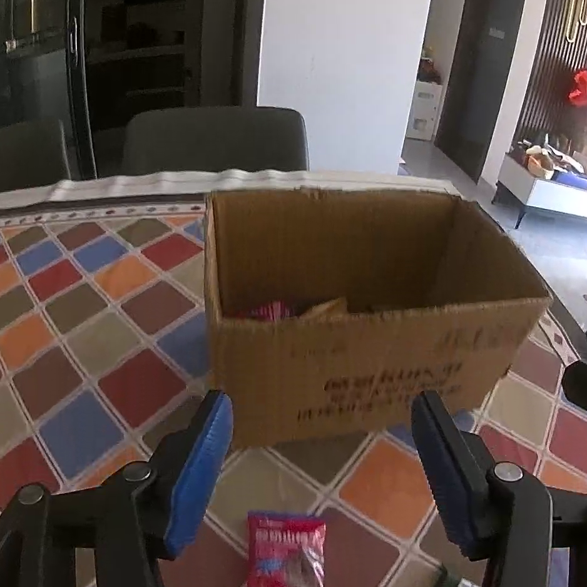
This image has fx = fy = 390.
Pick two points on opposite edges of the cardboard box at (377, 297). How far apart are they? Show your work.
True span ≈ 19.8 cm
Edges: (370, 191), (386, 425)
Apparent span = √((386 − 370)² + (425 − 191)²) = 235 px
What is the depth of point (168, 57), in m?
2.562
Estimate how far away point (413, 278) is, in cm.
39.6
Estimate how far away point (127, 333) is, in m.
0.366
